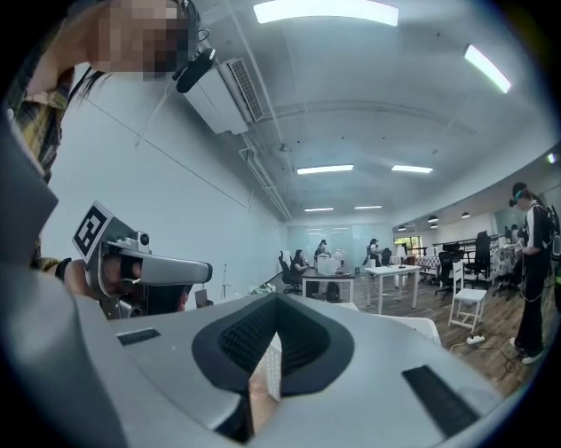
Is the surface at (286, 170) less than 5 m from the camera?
Yes
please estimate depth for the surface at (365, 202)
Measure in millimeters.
About 5163 mm from the camera.
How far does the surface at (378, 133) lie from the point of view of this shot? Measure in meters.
It's 2.22 m away.
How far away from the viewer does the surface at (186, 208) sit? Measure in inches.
Approximately 57 in.
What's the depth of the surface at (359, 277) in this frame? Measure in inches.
I'd say 177 in.
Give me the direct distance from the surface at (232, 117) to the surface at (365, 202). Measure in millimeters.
About 5703 mm apart.
